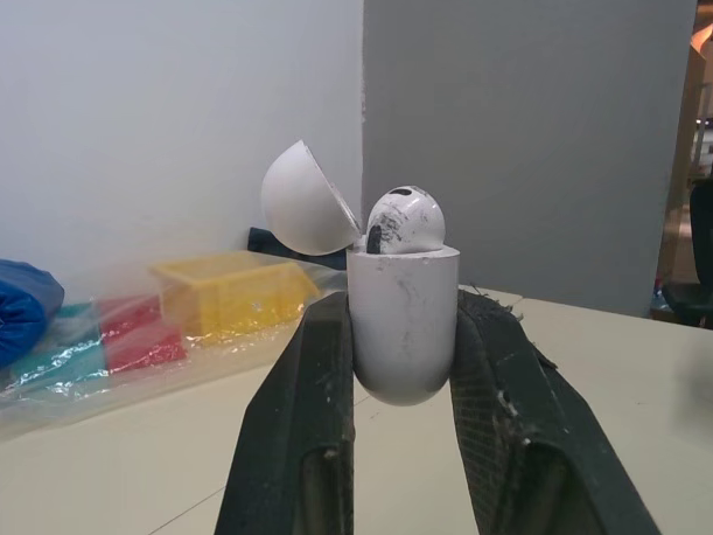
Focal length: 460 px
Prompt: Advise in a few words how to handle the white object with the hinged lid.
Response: Grip gently and keep it upright

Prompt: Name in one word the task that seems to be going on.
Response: Grasping

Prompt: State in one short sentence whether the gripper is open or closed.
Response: The gripper is closed around an object.

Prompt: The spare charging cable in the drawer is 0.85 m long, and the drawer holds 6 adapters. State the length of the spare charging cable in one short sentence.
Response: The spare charging cable is 0.85 m long.

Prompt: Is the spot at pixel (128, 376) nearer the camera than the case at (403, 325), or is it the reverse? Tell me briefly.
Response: Closer: the case at (403, 325)

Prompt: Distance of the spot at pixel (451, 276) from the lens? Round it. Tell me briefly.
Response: Around 8 centimeters.

